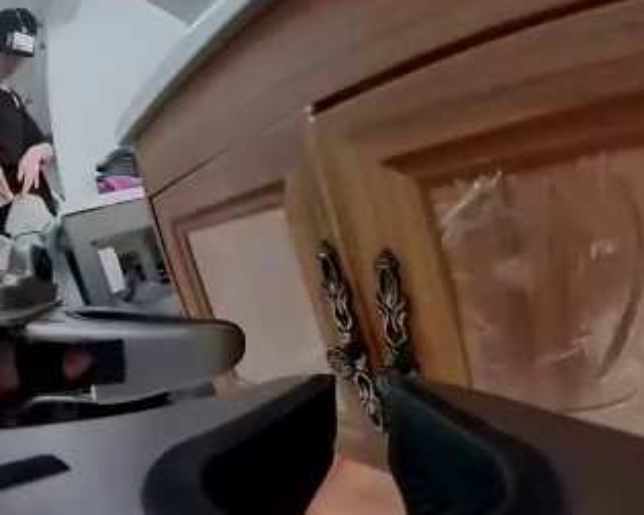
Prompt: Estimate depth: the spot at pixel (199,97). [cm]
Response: 23.0

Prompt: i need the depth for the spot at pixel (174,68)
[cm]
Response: 21.6

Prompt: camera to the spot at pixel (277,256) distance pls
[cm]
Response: 23.6

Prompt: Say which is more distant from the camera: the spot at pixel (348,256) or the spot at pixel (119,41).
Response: spot at pixel (119,41)

